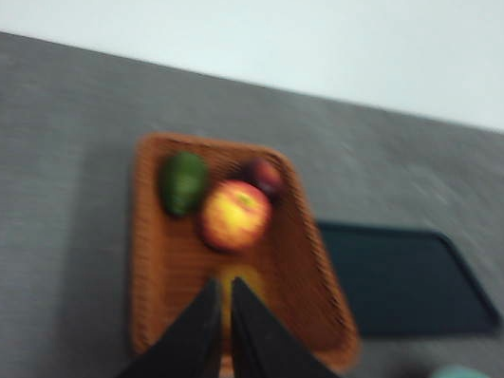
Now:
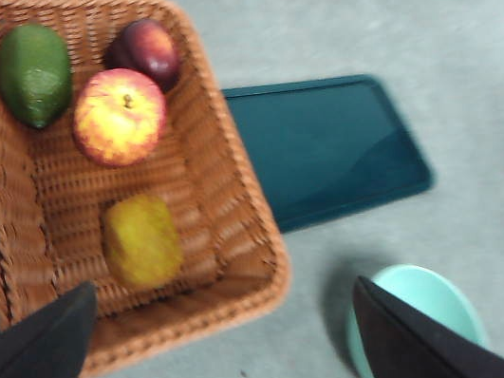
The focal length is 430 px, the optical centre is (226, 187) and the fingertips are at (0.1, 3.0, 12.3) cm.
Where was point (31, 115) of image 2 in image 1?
[176, 205]
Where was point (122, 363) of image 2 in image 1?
[222, 371]
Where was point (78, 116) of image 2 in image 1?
[208, 206]
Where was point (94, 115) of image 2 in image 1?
[219, 204]
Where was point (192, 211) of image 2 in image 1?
[277, 300]
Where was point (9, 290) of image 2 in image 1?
[145, 299]
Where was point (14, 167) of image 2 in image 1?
[159, 233]
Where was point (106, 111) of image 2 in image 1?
[228, 203]
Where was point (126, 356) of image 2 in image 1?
[228, 367]
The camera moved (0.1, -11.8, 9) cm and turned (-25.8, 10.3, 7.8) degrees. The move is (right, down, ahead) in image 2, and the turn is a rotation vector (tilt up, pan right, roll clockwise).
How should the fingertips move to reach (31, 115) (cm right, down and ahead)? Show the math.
Match in image 1: (176, 205)
Lens distortion: small
Corrected for the turn = (176, 205) rotated by (25.8, -10.3, -7.8) degrees = (75, 11)
Disparity in y = 11 - 115 = -104 px
Pixels from centre = 11 - 187 = -176 px
Depth = (focal length * move down - pixels from centre * move ahead) / disparity = (430 * (-11.8) - (-176) * 9) / (-104) = (-5074 - (-1584)) / (-104) = -3490 / (-104) = 33.6 cm
Right of the camera = (x - centre x) * depth / focal length = (31 - 226) * 33.6 / 430 = -15.2 cm
Down from the camera = (y - centre y) * depth / focal length = (115 - 187) * 33.6 / 430 = -5.6 cm
From the fingertips = (right, down, depth) - fingertips = (-15.2, -5.6, 33.6) - (0.1, 3.0, 12.3) = (-15.3, -8.6, 21.3) cm
Between the fingers? no
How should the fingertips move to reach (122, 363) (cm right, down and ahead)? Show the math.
Match in image 1: (222, 371)
Lens distortion: small
Corrected for the turn = (222, 371) rotated by (25.8, -10.3, -7.8) degrees = (157, 172)
Disparity in y = 172 - 363 = -191 px
Pixels from centre = 172 - 187 = -15 px
Depth = (focal length * move down - pixels from centre * move ahead) / disparity = (430 * (-11.8) - (-15) * 9) / (-191) = (-5074 - (-135)) / (-191) = -4939 / (-191) = 25.9 cm
Right of the camera = (x - centre x) * depth / focal length = (122 - 226) * 25.9 / 430 = -6.3 cm
Down from the camera = (y - centre y) * depth / focal length = (363 - 187) * 25.9 / 430 = 10.6 cm
From the fingertips = (right, down, depth) - fingertips = (-6.3, 10.6, 25.9) - (0.1, 3.0, 12.3) = (-6.4, 7.6, 13.6) cm
Between the fingers? no
